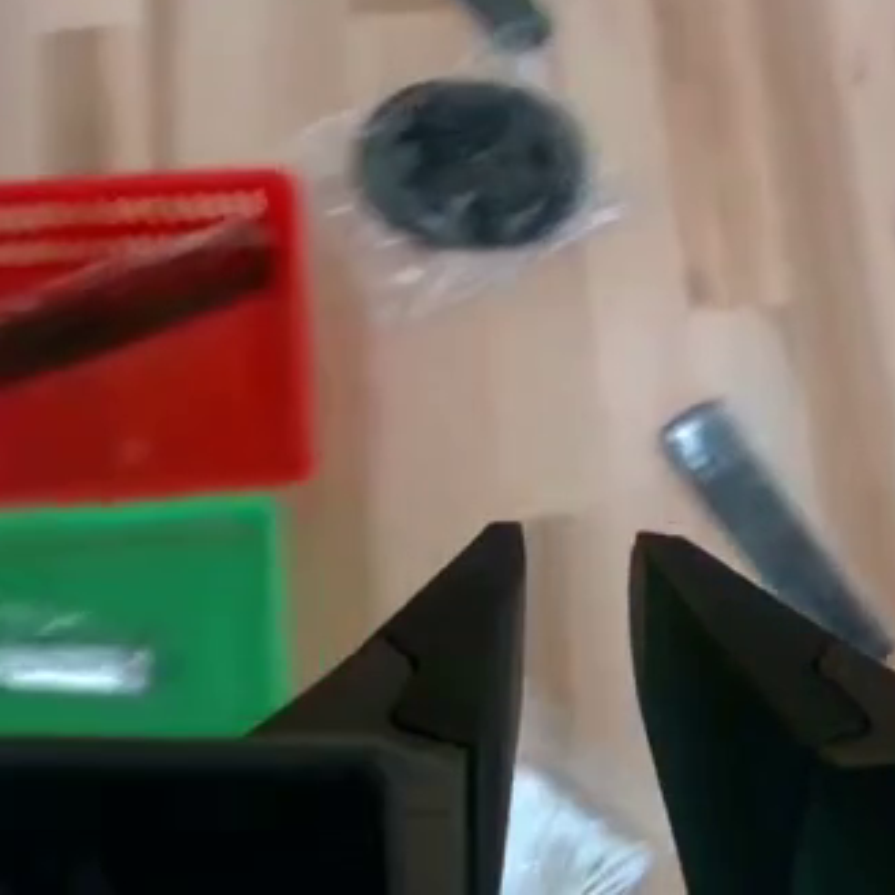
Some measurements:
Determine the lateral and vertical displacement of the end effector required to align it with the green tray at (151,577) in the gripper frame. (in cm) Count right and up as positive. (-14.3, -12.5)
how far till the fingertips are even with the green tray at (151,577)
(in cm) 20.0
